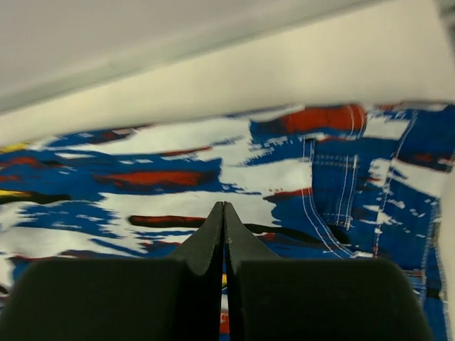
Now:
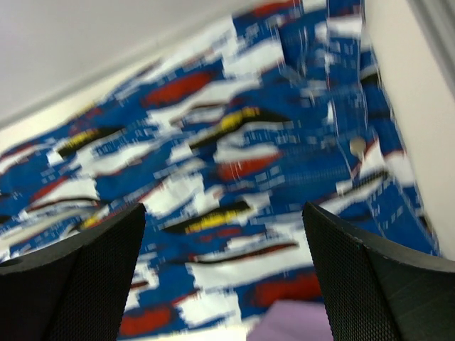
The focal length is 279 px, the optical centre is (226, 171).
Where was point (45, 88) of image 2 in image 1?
out of view
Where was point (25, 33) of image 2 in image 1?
out of view
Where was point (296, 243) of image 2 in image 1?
out of view
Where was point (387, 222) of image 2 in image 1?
out of view
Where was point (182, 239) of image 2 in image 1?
out of view
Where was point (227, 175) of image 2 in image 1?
hidden
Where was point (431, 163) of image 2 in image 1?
out of view
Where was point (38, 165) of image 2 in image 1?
out of view
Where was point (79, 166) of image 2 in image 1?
out of view
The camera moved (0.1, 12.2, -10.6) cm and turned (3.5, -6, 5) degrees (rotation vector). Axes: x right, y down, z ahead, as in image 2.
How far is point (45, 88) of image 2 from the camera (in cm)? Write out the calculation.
Same point in image 1: out of view, so can't triangulate
Estimated depth: about 52.4 cm
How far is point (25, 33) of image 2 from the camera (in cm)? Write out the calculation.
Same point in image 1: out of view, so can't triangulate
Estimated depth: about 40.2 cm
